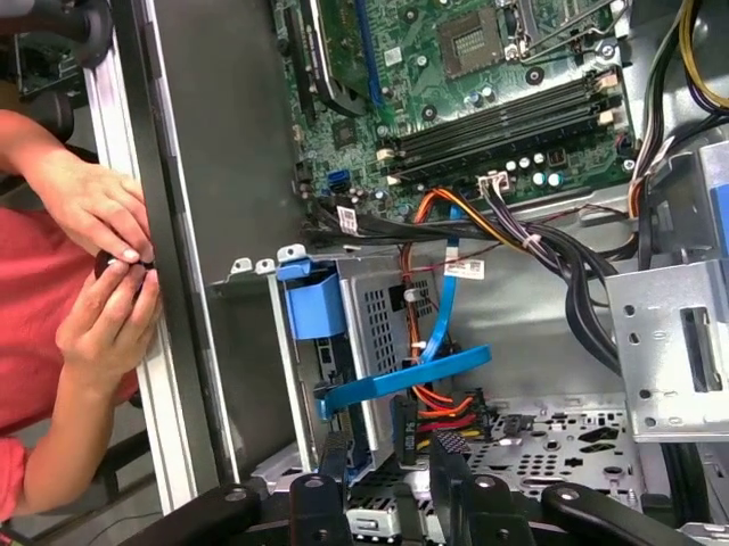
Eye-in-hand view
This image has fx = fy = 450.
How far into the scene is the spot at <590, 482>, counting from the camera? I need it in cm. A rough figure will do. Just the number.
22
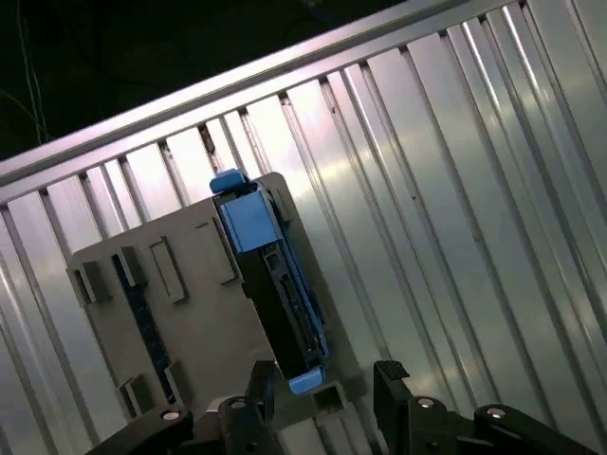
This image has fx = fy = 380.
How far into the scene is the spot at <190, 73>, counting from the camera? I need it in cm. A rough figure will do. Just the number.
110
